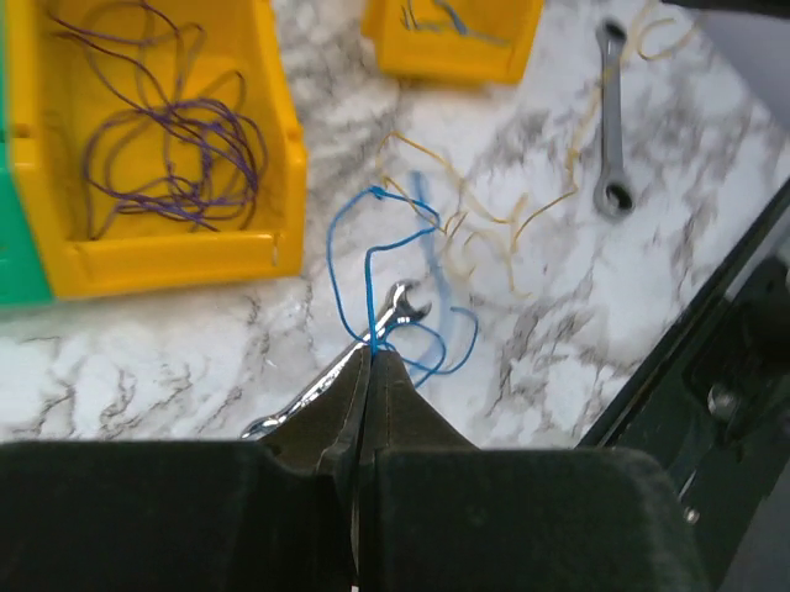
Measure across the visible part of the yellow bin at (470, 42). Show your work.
Real size ≈ 12.4 cm
Opposite edges: (373, 41), (532, 41)
Size in the image = 532 - 373 = 159 px
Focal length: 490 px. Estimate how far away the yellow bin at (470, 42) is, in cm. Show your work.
Distance from the camera = focal length * real size / size in the image = 490 * 12.4 / 159 = 38.2 cm
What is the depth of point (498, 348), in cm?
33.8
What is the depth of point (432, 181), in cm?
36.1
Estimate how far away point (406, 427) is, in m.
0.086
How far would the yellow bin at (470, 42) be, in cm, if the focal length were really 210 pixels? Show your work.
Distance from the camera = focal length * real size / size in the image = 210 * 12.4 / 159 = 16.4 cm
